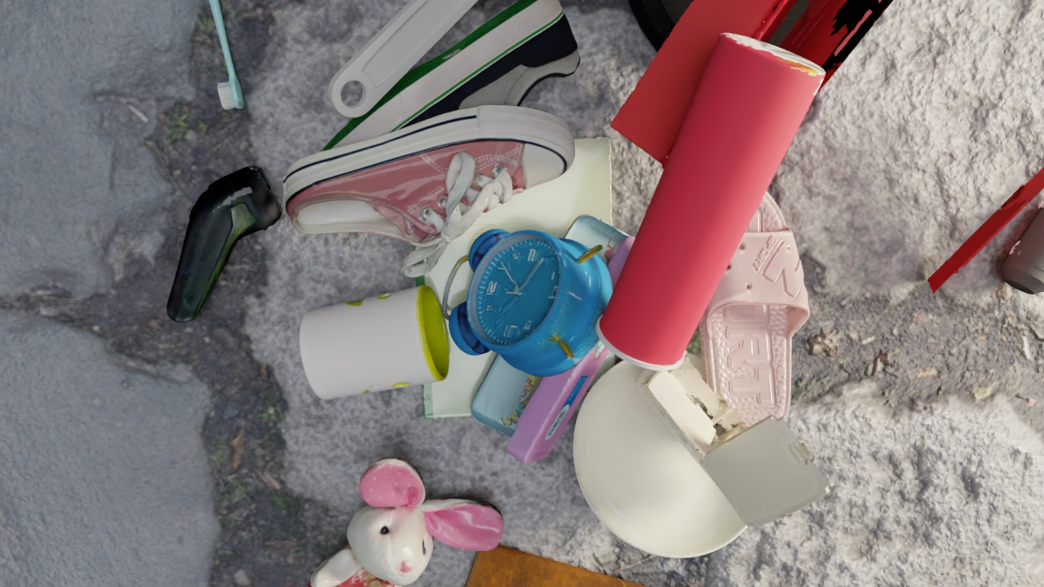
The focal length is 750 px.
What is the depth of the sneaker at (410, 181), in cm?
59.5
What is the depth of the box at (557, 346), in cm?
65.7
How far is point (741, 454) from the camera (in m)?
0.540
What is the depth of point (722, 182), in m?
0.470
